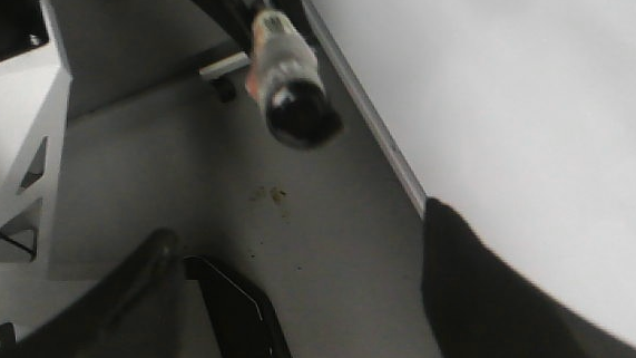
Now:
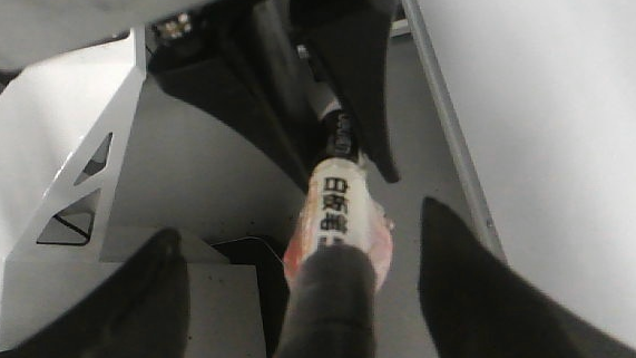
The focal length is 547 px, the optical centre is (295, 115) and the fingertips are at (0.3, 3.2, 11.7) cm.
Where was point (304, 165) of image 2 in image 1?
[246, 24]
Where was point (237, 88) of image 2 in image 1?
out of view
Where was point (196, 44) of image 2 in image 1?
out of view
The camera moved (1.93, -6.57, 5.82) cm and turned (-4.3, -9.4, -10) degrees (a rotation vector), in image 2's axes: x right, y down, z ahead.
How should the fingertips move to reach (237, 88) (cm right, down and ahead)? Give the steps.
Match in image 1: out of view, so can't triangulate
Depth ≈ 14.4 cm
Right of the camera = (x - centre x) * depth / focal length = (237 - 295) * 14.4 / 547 = -1.5 cm
Down from the camera = (y - centre y) * depth / focal length = (88 - 115) * 14.4 / 547 = -0.7 cm
From the fingertips = (right, down, depth) - fingertips = (-1.5, -0.7, 14.4) - (0.3, 3.2, 11.7) = (-1.8, -3.9, 2.7) cm
Between the fingers? no
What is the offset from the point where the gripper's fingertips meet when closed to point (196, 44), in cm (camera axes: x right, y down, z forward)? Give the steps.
Match in image 1: out of view, so can't triangulate
Depth ≈ 13.4 cm
Right of the camera = (x - centre x) * depth / focal length = (196 - 295) * 13.4 / 547 = -2.4 cm
Down from the camera = (y - centre y) * depth / focal length = (44 - 115) * 13.4 / 547 = -1.7 cm
From the fingertips = (right, down, depth) - fingertips = (-2.4, -1.7, 13.4) - (0.3, 3.2, 11.7) = (-2.7, -4.9, 1.7) cm
Between the fingers? no
